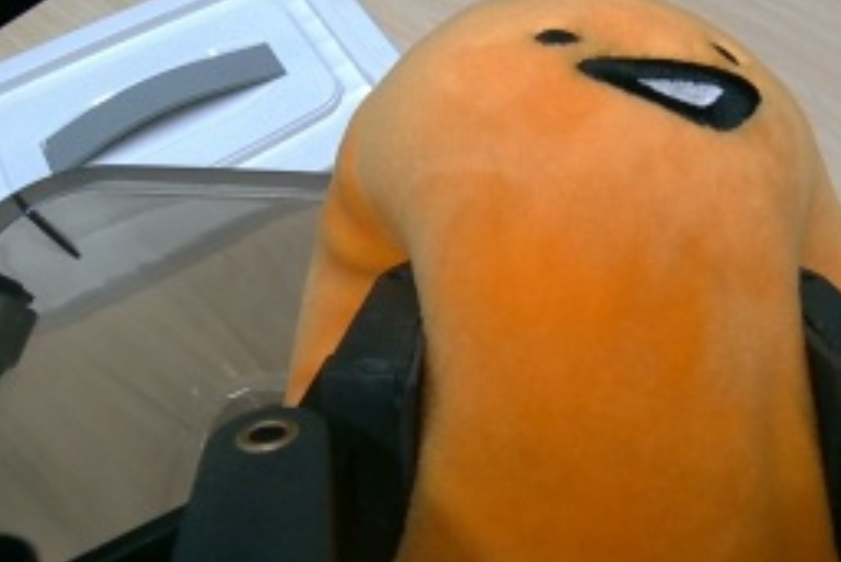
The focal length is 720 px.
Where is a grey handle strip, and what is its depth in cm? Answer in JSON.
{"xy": [218, 73], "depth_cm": 37.1}
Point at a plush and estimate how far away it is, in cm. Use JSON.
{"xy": [579, 165], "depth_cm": 8.1}
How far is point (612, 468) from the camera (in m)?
0.074
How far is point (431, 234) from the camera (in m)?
0.085
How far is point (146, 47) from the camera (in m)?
0.395
